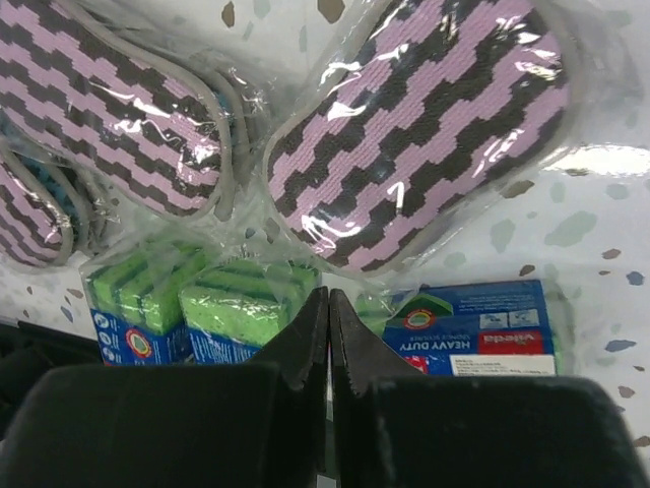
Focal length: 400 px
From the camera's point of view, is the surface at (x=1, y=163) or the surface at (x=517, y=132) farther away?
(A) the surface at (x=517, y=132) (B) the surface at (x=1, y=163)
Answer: (B) the surface at (x=1, y=163)
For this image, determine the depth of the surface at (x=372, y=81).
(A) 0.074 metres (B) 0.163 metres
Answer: (B) 0.163 metres
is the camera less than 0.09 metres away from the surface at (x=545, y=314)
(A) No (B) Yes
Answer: (A) No
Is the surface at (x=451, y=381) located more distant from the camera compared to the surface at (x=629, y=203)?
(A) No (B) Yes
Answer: (A) No
